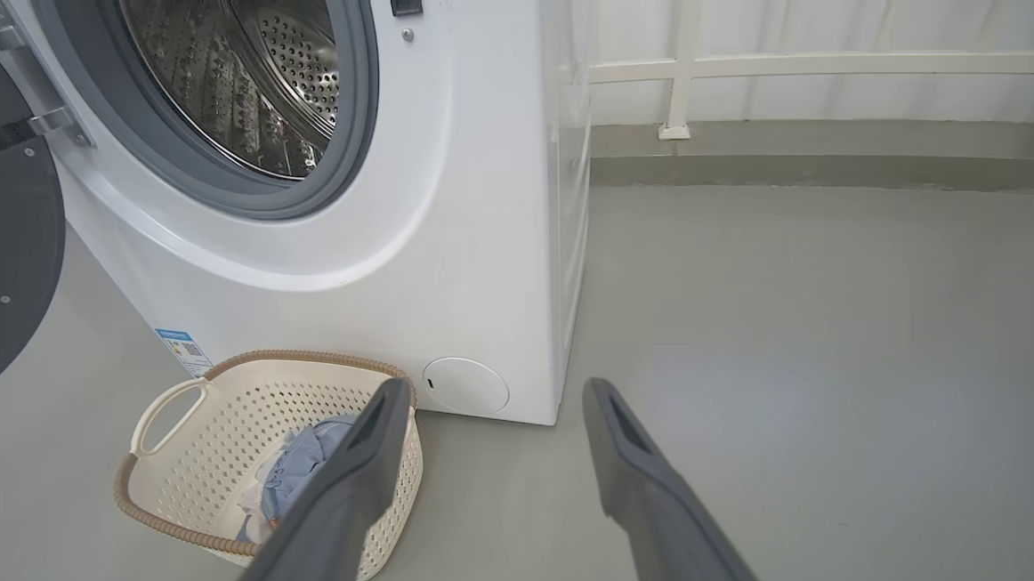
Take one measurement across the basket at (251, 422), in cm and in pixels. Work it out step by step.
True size ≈ 22.3 cm
Edge pixels: (159, 531), (311, 352)
Apparent size = √((311 - 159)² + (531 - 352)²) = 235 px
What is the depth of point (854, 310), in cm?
62.2
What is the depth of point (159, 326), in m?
0.611
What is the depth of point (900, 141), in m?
0.870
